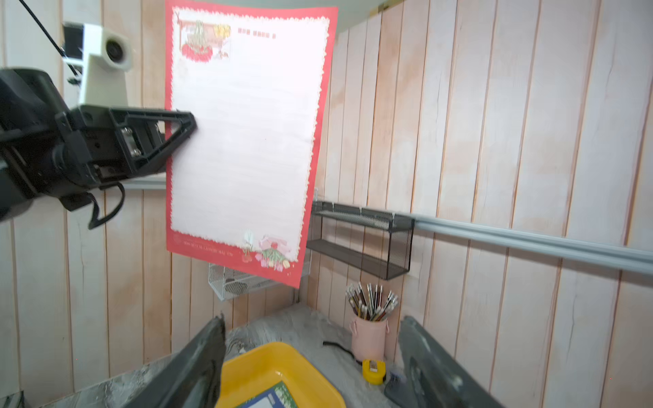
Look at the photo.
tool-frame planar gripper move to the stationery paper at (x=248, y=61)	0.065m left, 0.102m up
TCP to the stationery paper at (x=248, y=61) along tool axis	0.191m
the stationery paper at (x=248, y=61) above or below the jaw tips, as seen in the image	above
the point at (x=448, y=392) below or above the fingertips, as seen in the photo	below
